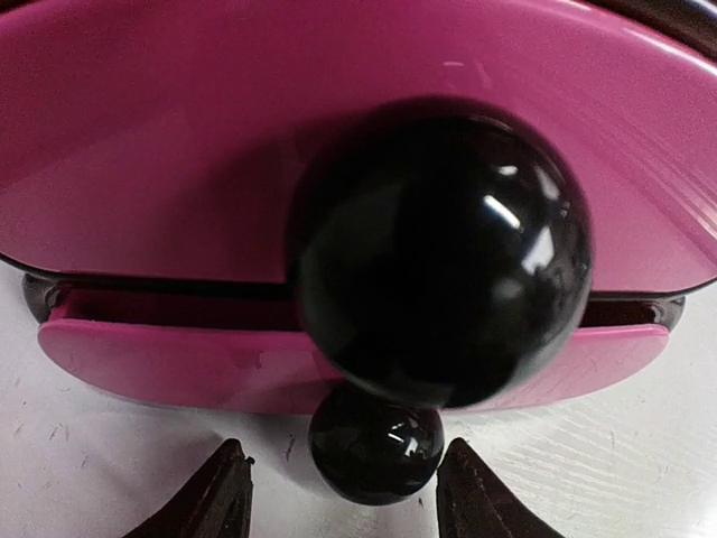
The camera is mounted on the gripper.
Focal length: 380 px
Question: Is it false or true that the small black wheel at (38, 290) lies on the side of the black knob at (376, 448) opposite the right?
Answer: true

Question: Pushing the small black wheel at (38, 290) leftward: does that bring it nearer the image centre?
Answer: no

